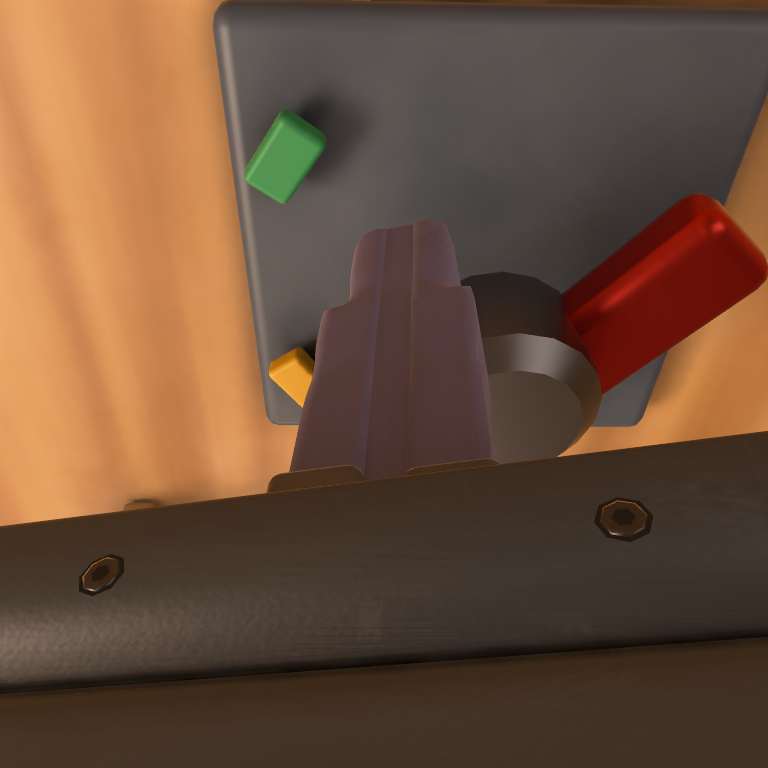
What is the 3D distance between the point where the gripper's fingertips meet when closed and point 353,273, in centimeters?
2.2

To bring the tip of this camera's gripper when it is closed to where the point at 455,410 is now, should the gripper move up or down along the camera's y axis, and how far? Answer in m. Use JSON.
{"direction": "down", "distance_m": 0.030}

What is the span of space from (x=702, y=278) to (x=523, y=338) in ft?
0.14

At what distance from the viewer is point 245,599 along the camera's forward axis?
61mm

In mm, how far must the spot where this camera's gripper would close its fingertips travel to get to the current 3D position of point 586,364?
48

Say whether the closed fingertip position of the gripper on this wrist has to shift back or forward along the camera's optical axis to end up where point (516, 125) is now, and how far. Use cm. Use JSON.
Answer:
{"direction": "forward", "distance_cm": 3.5}

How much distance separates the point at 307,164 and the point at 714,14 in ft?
0.36

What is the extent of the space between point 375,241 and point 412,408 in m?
0.06

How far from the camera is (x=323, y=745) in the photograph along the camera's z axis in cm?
4.9

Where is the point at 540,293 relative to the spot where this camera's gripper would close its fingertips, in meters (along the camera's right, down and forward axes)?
(0.033, 0.004, 0.018)

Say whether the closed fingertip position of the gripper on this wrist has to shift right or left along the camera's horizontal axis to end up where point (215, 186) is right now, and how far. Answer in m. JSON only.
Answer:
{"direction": "left", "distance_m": 0.059}

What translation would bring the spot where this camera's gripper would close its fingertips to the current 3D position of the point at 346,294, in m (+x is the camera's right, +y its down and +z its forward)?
(-0.018, -0.003, 0.072)

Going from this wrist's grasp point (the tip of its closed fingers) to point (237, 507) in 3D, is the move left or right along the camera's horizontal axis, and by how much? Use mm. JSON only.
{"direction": "left", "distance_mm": 21}

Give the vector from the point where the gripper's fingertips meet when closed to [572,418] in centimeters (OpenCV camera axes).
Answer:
(4.0, 3.5, 1.3)

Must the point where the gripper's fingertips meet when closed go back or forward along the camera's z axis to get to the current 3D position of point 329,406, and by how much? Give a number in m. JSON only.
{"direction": "back", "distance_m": 0.050}

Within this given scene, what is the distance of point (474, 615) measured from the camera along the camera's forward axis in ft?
0.18

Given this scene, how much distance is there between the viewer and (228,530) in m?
0.07

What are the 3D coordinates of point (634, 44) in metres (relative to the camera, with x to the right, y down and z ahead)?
(0.064, -0.087, 0.172)

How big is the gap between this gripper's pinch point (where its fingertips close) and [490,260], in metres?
0.07

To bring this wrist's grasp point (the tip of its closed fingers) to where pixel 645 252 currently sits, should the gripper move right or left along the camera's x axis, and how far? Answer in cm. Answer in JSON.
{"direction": "right", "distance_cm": 5.5}
